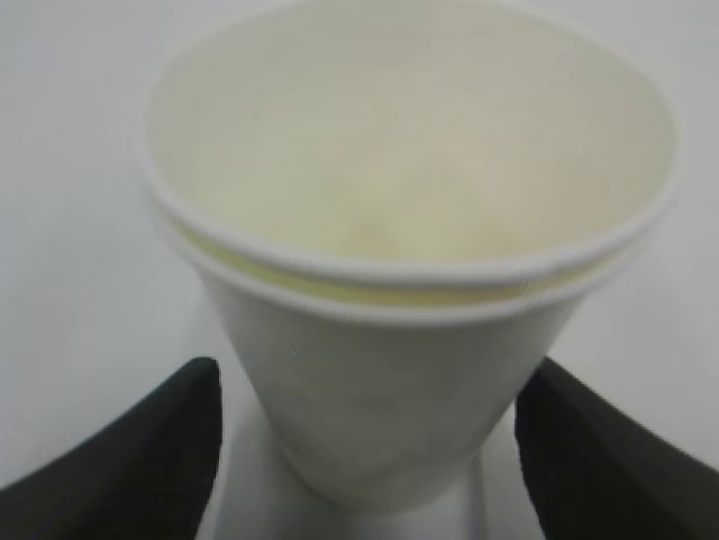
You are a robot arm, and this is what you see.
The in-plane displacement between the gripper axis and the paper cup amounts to zero centimetres to the right and three centimetres up.
